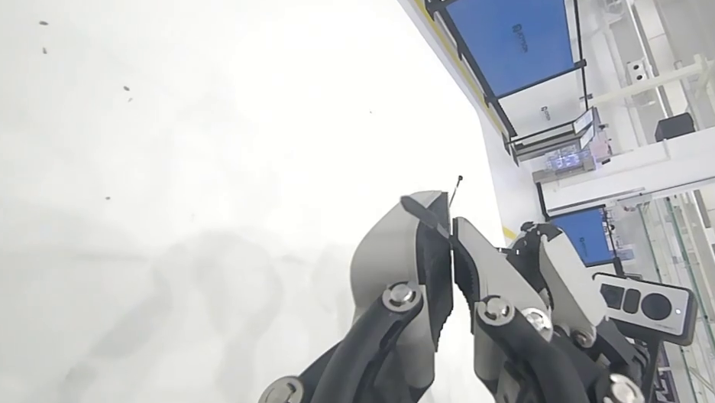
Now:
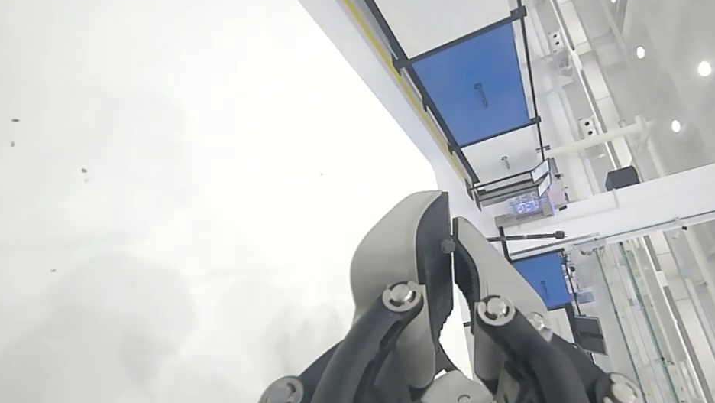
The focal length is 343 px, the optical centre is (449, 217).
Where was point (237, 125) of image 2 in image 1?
[281, 51]
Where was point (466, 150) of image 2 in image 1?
[503, 101]
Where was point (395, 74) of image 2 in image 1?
[428, 19]
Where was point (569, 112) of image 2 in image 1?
[616, 54]
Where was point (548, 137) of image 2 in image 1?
[592, 84]
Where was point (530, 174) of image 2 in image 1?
[572, 126]
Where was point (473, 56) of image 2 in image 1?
out of view
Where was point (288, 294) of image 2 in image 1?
[346, 237]
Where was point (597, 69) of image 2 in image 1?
[651, 3]
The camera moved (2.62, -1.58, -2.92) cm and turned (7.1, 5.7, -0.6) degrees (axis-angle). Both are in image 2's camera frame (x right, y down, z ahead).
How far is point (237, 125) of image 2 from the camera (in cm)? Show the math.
In image 1: (281, 51)
Lens distortion: small
With the camera's turn undone = (281, 51) rotated by (-7.1, -5.7, 0.6) degrees = (248, 92)
Shift in y = 92 − 125 = -33 px
Pixels from centre = 92 − 217 = -125 px
Depth = (focal length × move down − pixels from centre × move ahead) ÷ shift = (343 × (-1.58) − (-125) × (-2.92)) ÷ (-33) = (-541.94 − 365) ÷ (-33) = -906.94 ÷ (-33) = 27.5 cm
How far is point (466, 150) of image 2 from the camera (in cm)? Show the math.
In image 1: (503, 101)
Lens distortion: small
With the camera's turn undone = (503, 101) rotated by (-7.1, -5.7, 0.6) degrees = (468, 148)
Shift in x = 468 − 466 = 2 px, too small to triangulate
Estimated depth ≈ 358.5 cm
